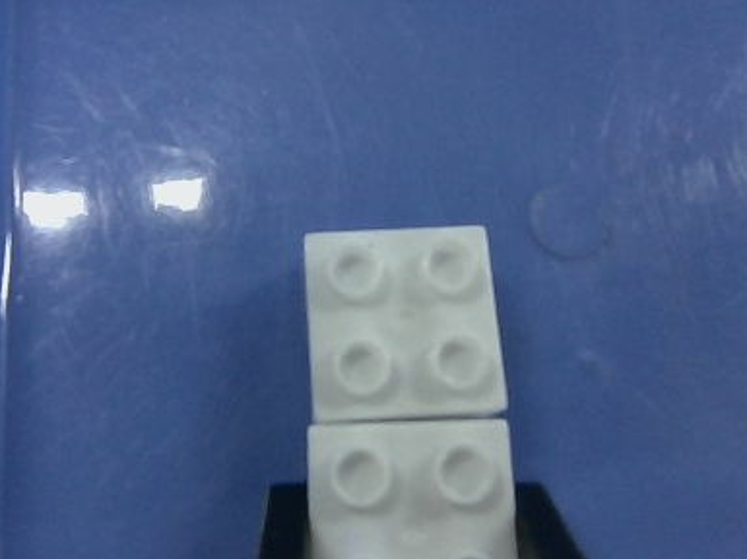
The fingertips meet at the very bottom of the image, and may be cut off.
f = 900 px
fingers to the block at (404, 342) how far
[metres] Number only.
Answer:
0.037
